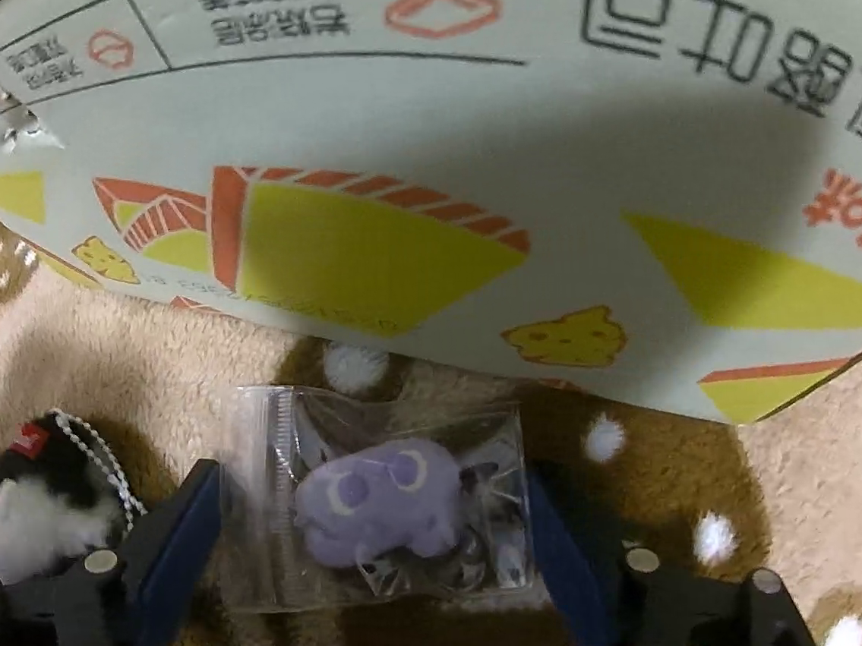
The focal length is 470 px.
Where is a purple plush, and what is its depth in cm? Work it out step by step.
Location: (371, 502)
Endpoints: (296, 513), (459, 492)
Apparent size = sqrt((459 - 296)^2 + (513 - 492)^2) = 164 px
Actual size: about 3.9 cm
Depth = focal length * actual size / apparent size = 470 * 3.9 / 164 = 11.2 cm
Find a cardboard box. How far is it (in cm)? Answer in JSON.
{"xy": [616, 122], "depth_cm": 3.9}
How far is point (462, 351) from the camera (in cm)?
10.6
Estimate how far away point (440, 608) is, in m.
0.10
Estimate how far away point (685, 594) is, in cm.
6.1
